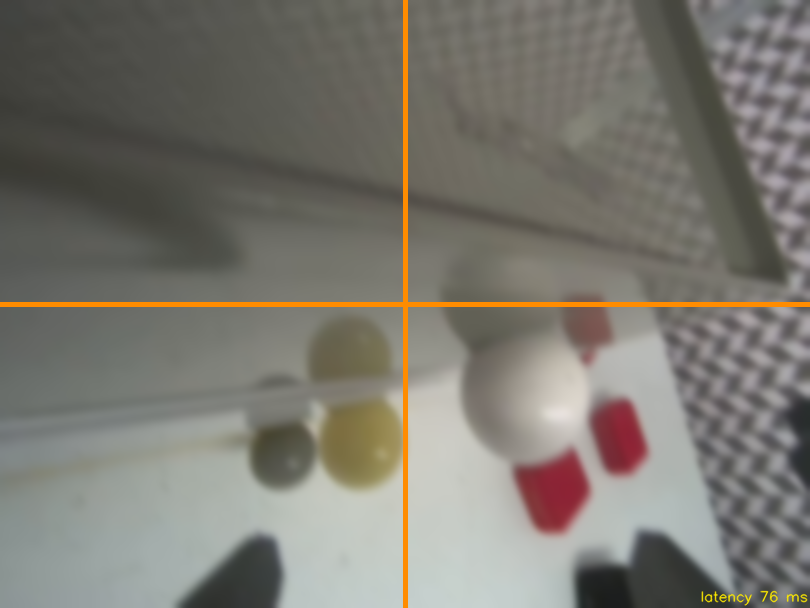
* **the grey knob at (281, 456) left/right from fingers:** 68 mm left
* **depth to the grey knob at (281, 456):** 196 mm
